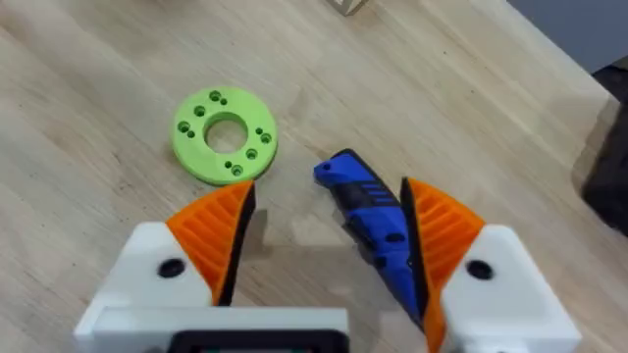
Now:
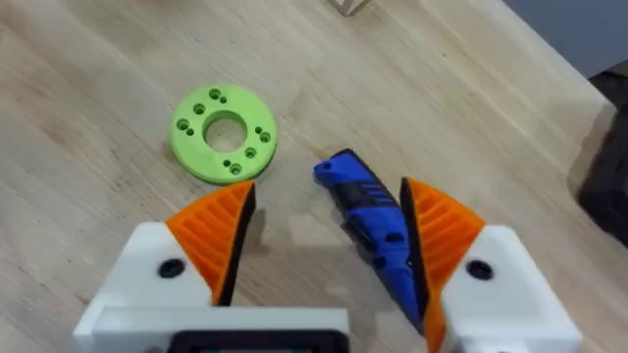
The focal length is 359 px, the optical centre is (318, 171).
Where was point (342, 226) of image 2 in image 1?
[344, 226]
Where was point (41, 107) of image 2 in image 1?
[44, 112]
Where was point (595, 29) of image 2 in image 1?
[598, 23]
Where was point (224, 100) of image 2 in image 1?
[224, 102]
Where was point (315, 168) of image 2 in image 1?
[315, 168]
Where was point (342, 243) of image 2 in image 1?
[345, 243]
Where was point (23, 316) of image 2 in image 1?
[29, 319]
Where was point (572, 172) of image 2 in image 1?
[576, 168]
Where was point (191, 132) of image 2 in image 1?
[192, 135]
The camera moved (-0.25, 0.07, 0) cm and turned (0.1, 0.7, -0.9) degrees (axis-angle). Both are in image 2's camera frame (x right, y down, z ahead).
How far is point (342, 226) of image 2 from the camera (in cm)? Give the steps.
In image 1: (344, 226)
Lens distortion: small
Corrected for the turn = (344, 226) rotated by (-0.1, -0.7, 0.9) degrees = (339, 227)
Disparity in x = 339 - 342 = -3 px, too small to triangulate
Estimated depth ~ 33.8 cm
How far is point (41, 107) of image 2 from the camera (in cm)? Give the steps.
In image 1: (44, 112)
Lens distortion: small
Corrected for the turn = (44, 112) rotated by (-0.1, -0.7, 0.9) degrees = (38, 108)
Disparity in x = 38 - 41 = -3 px, too small to triangulate
Estimated depth ~ 29.6 cm
